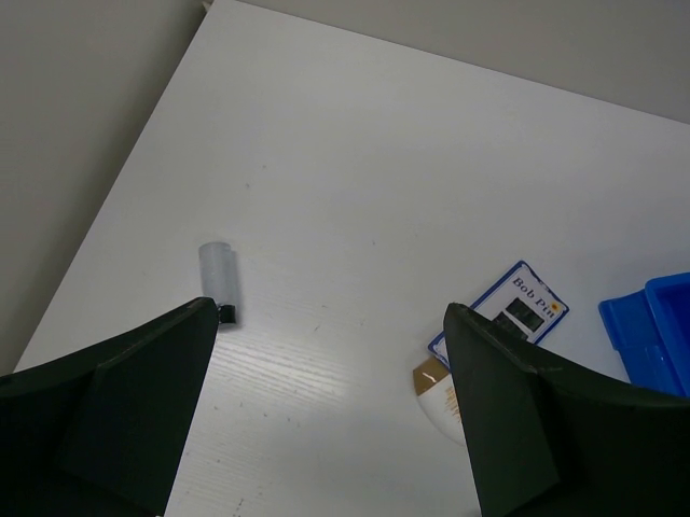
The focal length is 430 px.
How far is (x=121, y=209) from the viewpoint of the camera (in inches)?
19.60

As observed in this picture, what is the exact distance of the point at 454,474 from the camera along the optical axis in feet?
1.397

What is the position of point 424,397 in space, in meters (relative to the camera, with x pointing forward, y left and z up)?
(0.432, -0.081, -0.139)

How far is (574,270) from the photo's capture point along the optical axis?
19.83 inches

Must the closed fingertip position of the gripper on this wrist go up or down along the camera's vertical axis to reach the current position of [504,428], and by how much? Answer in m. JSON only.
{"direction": "down", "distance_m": 0.021}

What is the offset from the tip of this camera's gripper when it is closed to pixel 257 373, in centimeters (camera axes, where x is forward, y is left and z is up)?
(29.7, 8.7, -10.0)

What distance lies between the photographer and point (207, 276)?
0.450 meters

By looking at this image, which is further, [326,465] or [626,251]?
[626,251]

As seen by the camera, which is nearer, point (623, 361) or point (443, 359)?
point (443, 359)

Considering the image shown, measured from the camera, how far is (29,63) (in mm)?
399

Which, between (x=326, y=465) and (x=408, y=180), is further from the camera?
(x=408, y=180)

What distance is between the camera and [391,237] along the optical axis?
1.653 ft

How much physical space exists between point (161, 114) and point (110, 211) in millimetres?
144

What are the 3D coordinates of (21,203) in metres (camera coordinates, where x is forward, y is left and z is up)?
(0.437, 0.338, 0.062)

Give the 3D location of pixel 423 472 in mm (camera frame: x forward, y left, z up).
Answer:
(425, -79, -212)

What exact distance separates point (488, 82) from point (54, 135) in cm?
54.4

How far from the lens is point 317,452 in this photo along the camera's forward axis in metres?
0.425

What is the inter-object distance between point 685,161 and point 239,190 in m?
0.588

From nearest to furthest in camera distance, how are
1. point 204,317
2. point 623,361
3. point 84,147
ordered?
point 204,317, point 623,361, point 84,147

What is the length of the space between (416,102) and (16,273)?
519mm

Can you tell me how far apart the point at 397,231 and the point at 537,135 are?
24.2 cm

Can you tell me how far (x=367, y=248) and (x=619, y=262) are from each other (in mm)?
309

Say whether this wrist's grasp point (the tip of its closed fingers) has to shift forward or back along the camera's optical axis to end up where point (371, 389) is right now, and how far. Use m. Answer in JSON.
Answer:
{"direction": "forward", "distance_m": 0.298}

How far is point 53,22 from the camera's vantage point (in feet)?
1.350

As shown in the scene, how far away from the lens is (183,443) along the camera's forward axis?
0.124 metres

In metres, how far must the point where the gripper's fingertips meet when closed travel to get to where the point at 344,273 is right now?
0.338

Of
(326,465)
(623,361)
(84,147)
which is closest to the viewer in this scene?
(326,465)
